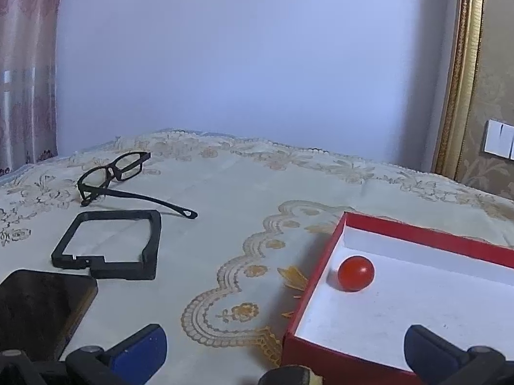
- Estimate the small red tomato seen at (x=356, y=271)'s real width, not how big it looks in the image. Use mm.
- I'd estimate 28 millimeters.
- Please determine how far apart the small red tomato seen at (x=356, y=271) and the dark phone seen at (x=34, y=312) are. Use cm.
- Best guess: 22.8 centimeters.
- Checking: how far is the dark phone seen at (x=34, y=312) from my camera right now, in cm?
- 18.6 centimeters.
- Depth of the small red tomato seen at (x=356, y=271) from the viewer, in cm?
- Depth: 26.4 centimeters.
